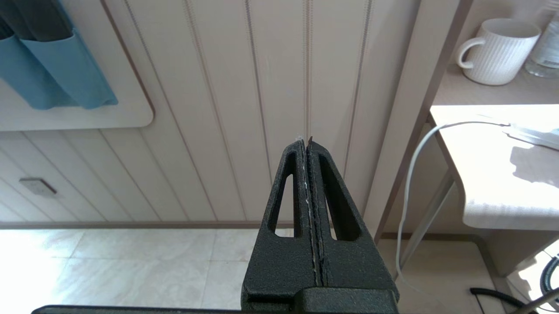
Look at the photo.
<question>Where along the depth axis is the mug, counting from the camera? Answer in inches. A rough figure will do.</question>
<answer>19 in.</answer>
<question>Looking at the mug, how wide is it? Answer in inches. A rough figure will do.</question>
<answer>4 in or so.</answer>
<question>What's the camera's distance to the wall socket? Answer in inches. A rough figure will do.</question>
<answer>Roughly 38 in.</answer>
